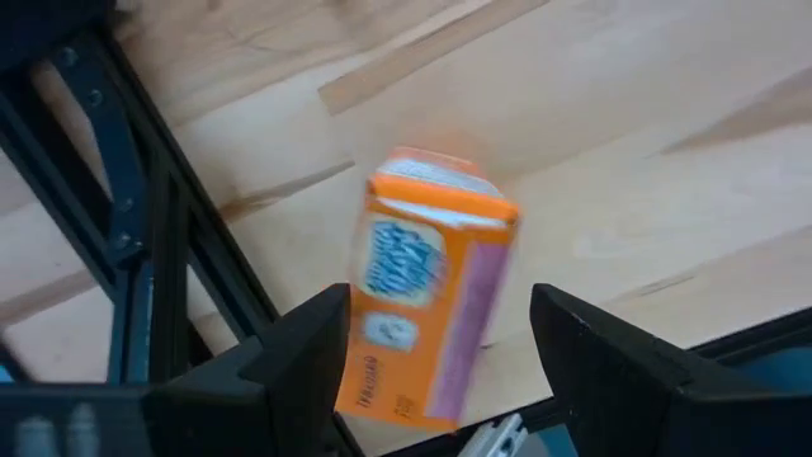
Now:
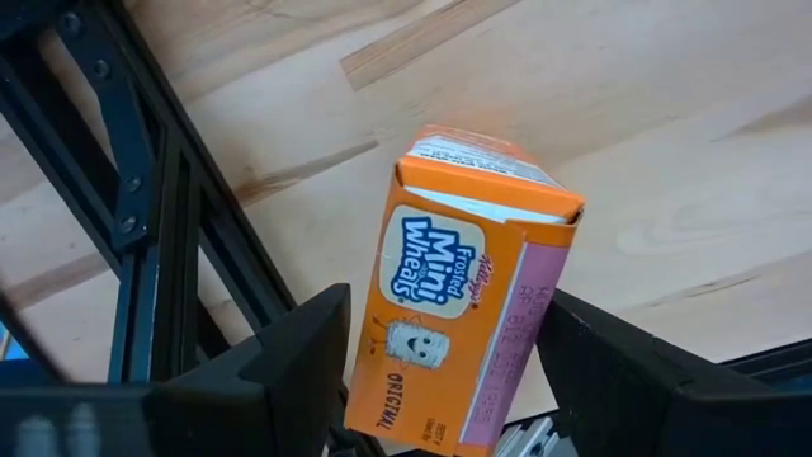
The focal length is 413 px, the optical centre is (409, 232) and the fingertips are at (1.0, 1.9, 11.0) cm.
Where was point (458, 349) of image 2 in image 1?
[424, 334]
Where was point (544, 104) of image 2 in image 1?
[499, 127]
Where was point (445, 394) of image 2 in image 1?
[413, 373]
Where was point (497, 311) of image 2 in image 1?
[452, 300]
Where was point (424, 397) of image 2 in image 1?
[395, 377]
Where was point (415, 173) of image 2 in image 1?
[385, 186]
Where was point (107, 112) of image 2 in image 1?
[101, 138]
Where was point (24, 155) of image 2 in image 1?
[15, 178]
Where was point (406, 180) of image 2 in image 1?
[377, 192]
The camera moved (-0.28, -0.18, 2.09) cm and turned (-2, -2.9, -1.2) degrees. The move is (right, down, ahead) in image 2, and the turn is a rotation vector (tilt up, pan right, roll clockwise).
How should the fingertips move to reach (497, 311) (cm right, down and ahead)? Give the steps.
Match in image 1: (452, 300)
Lens distortion: small
Without the rotation = (452, 300) rotated by (2, 2.9, 1.2) degrees = (472, 287)
Disparity in x = 472 - 497 = -25 px
Pixels from centre = 472 - 409 = 63 px
Depth = (focal length * move right - pixels from centre * move ahead) / disparity = (413 * (-0.28) - 63 * 2.09) / (-25) = (-115.64 - 131.67) / (-25) = -247.31 / (-25) = 9.9 cm
Right of the camera = (x - centre x) * depth / focal length = (497 - 409) * 9.9 / 413 = 2.1 cm
Down from the camera = (y - centre y) * depth / focal length = (311 - 232) * 9.9 / 413 = 1.9 cm
Offset = (right, down, depth) - fingertips = (2.1, 1.9, 9.9) - (1.0, 1.9, 11.0) = (1.1, 0.0, -1.1) cm
Between the fingers? yes
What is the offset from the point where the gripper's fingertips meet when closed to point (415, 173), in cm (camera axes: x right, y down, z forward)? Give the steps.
Match in image 1: (385, 186)
Lens distortion: small
Without the rotation = (385, 186) rotated by (2, 2.9, 1.2) degrees = (407, 171)
Disparity in x = 407 - 415 = -8 px, too small to triangulate
Estimated depth: about 9.3 cm
Right of the camera = (x - centre x) * depth / focal length = (415 - 409) * 9.3 / 413 = 0.1 cm
Down from the camera = (y - centre y) * depth / focal length = (173 - 232) * 9.3 / 413 = -1.3 cm
Offset = (right, down, depth) - fingertips = (0.1, -1.3, 9.3) - (1.0, 1.9, 11.0) = (-0.9, -3.2, -1.7) cm
Between the fingers? no
